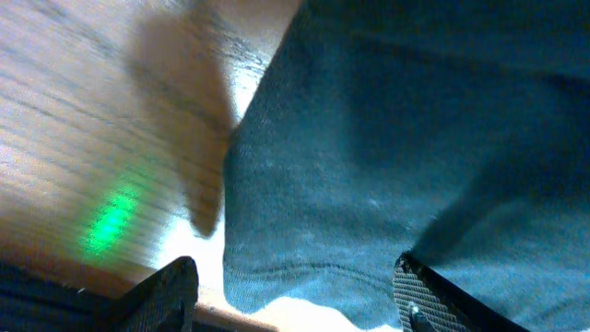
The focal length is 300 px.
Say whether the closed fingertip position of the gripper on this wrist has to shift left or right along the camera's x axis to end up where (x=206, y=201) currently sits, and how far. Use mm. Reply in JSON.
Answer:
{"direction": "left", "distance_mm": 24}

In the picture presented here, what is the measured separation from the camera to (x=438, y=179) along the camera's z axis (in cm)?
7.1

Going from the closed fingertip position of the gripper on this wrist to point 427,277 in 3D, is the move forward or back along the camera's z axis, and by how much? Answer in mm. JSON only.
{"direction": "back", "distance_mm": 19}

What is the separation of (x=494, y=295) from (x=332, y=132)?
94mm

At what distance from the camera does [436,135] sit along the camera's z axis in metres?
0.063

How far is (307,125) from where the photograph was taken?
2.46 inches

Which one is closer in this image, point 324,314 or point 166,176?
point 166,176

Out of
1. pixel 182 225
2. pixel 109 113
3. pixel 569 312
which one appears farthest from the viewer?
pixel 569 312

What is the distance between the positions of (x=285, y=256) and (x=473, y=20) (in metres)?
0.076

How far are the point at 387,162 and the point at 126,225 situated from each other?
80 mm

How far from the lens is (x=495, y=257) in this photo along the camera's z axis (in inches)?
3.58

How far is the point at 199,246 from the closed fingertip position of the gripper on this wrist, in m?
0.033

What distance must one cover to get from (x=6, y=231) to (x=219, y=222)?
0.075 metres

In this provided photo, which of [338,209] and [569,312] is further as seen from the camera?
[569,312]

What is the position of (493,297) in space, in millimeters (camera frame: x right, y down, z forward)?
(71, 48, 108)

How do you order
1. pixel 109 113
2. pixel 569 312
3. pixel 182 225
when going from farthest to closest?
pixel 569 312
pixel 182 225
pixel 109 113

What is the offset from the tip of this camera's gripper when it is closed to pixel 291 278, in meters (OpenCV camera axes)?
(-0.001, 0.004, 0.006)

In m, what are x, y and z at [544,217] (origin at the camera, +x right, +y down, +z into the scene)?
(0.064, 0.013, 0.077)

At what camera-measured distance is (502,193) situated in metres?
0.073

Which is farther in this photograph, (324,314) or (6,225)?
(324,314)

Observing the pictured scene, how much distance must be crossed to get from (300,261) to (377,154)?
47 mm

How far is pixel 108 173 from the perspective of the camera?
0.077 meters

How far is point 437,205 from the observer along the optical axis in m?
0.078

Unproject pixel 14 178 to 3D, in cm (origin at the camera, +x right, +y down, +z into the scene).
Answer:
(-7.6, 0.3, 8.0)

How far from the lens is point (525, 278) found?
9.7 centimetres

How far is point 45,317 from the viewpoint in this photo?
0.388ft
